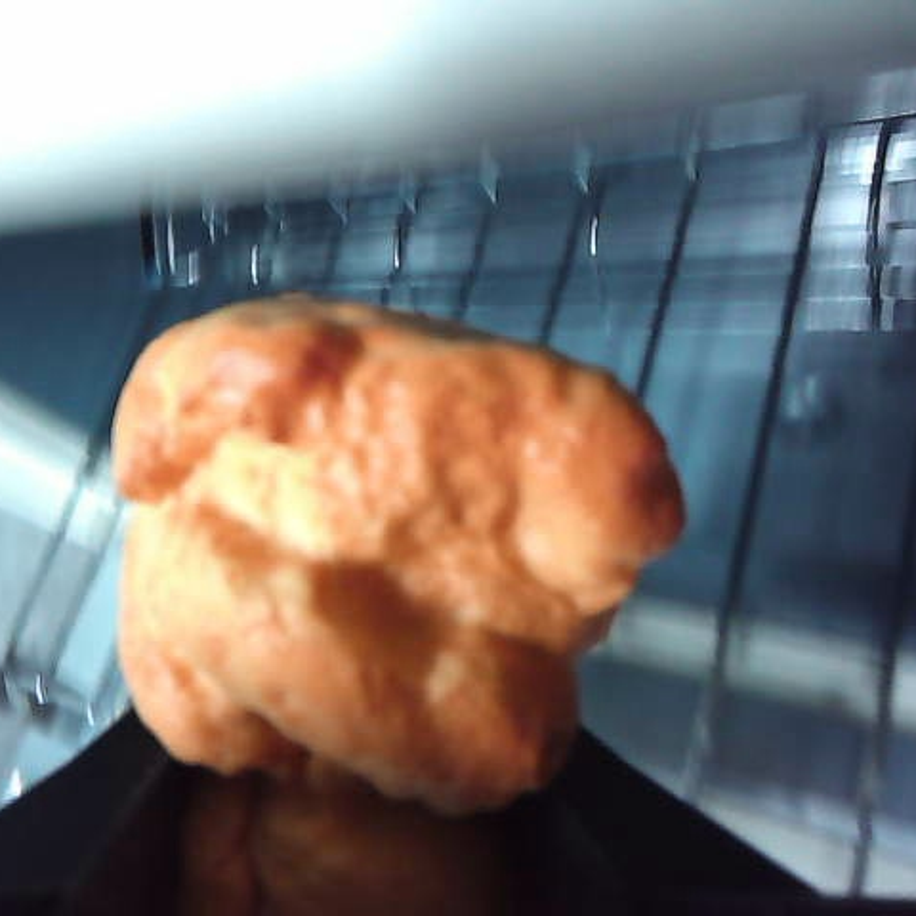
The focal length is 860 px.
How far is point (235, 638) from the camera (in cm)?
7.0
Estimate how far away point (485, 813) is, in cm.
8.2
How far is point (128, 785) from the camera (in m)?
0.082
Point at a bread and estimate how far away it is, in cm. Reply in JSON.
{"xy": [380, 533], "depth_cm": 7.0}
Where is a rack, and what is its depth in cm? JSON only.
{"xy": [781, 342], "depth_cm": 20.4}
